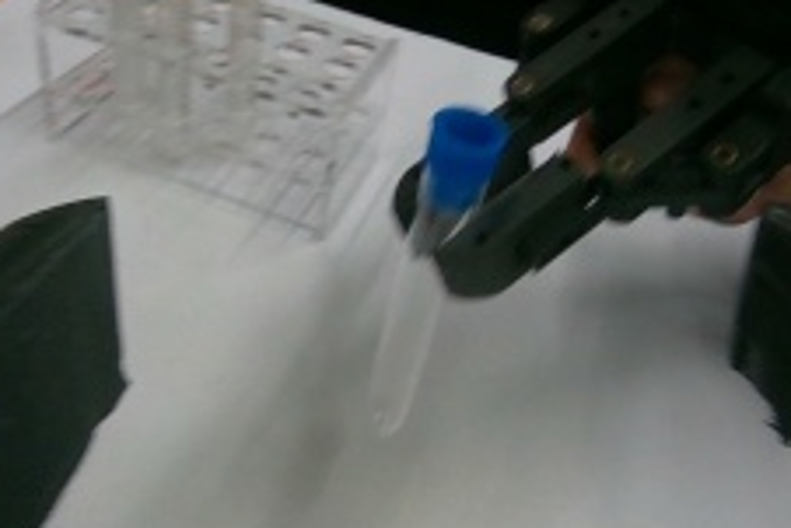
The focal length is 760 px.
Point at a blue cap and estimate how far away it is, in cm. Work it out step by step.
Location: (467, 134)
Endpoints: (456, 206), (472, 110)
Apparent size = √((472 − 456)² + (206 − 110)²) = 97 px
Physical size ≈ 2.2 cm
Distance = focal length × physical size / apparent size = 760 × 2.2 / 97 = 17.2 cm
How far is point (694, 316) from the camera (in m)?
0.362
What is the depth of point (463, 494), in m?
0.273
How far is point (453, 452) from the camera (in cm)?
28.5
